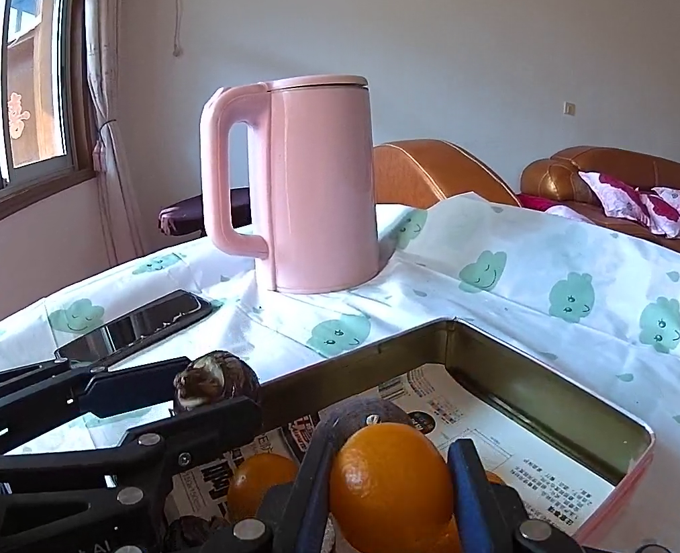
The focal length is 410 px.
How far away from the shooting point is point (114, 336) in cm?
34.6

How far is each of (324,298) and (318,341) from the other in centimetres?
8.4

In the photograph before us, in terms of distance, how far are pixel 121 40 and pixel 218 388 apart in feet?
8.35

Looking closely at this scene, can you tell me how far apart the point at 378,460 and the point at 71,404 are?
129 mm

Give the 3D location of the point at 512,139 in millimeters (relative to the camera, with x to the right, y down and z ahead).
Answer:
(1098, -945, 2458)

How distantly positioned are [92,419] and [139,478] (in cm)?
17.8

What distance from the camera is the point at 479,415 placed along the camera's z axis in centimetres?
22.3

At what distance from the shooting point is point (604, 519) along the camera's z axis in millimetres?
108

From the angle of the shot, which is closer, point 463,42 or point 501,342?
point 501,342

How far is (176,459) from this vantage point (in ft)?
0.36

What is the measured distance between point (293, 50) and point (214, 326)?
220.9cm

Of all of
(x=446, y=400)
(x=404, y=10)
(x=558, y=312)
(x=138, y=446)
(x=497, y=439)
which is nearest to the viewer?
(x=138, y=446)

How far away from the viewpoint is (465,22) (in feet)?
7.08

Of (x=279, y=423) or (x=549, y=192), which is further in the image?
(x=549, y=192)

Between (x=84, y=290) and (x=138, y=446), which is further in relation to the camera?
(x=84, y=290)

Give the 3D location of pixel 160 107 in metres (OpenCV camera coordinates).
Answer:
(-1.023, -0.982, 2.049)

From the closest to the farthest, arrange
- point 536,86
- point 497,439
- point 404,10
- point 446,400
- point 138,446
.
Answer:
point 138,446, point 497,439, point 446,400, point 404,10, point 536,86

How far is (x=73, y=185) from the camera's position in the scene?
161.6 cm

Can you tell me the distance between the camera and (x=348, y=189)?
39.8cm

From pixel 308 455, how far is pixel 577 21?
3.29 m

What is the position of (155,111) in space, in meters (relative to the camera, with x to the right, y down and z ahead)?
(-1.056, -0.967, 2.052)

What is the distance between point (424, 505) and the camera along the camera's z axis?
0.296 feet

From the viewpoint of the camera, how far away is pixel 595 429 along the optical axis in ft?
0.55
